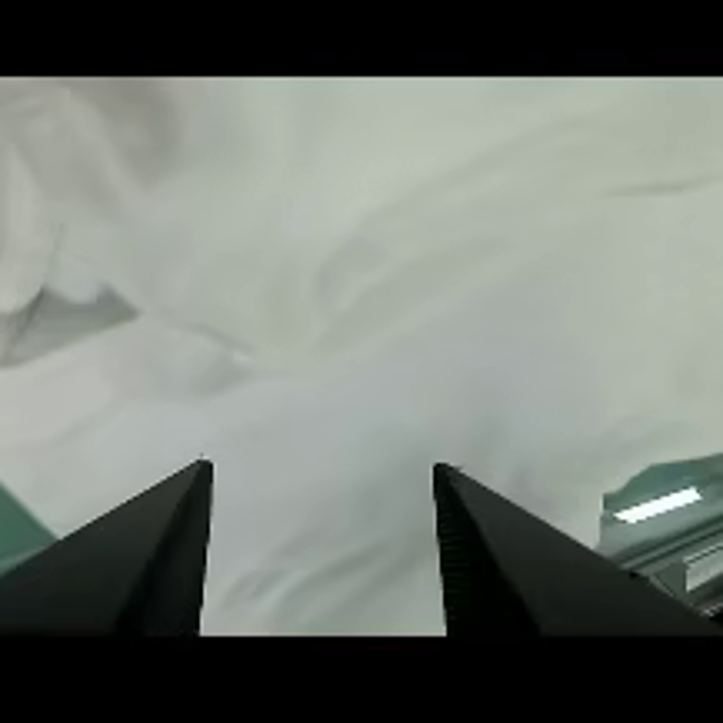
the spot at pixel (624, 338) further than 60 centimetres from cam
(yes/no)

No.

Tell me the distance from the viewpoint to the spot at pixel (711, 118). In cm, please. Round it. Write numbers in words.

Twenty-seven centimetres.

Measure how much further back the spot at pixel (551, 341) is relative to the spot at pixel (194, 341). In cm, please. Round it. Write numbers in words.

Nine centimetres.

